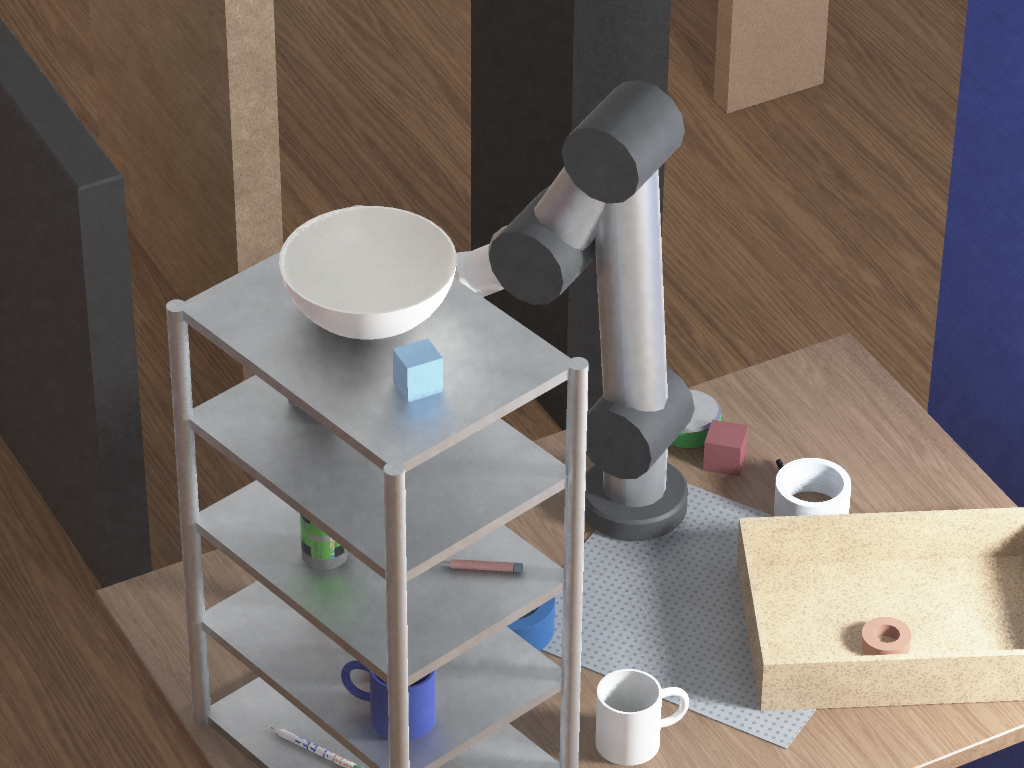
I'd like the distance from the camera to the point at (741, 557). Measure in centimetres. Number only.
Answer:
466
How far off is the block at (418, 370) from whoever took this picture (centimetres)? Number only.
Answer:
396
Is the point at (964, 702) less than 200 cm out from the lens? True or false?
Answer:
false
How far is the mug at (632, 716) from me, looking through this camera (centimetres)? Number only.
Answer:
440
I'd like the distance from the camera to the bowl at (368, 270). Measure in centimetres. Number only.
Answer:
414
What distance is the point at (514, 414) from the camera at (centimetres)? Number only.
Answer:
615
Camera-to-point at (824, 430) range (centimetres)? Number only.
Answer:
492
